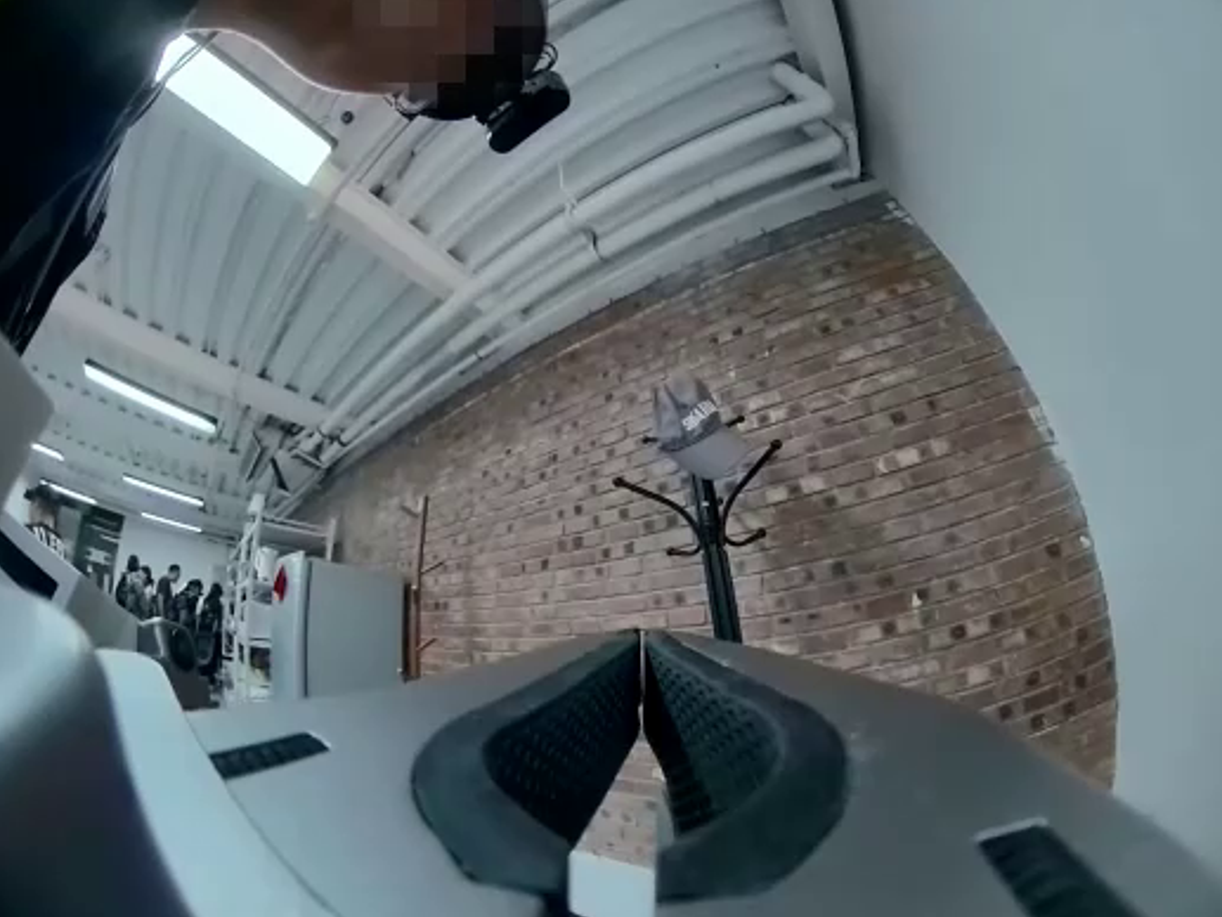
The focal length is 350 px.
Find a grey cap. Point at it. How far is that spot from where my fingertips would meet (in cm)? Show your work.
Where the fingertips would meet: at (618, 621), depth ≈ 10.7 cm
Grey cap: at (693, 433), depth ≈ 64.6 cm
Ahead = object depth - fingertip depth = 64.6 - 10.7 = 53.9 cm
Right of the fingertips ≈ 10.4 cm
Down from the fingertips ≈ -9.1 cm
Total distance = √(ahead² + right² + down²) = √(53.9² + 10.4² + (-9.1)²) = 55.6 cm
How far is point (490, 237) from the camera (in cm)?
153.4
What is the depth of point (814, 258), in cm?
117.4
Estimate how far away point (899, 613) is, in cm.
73.6
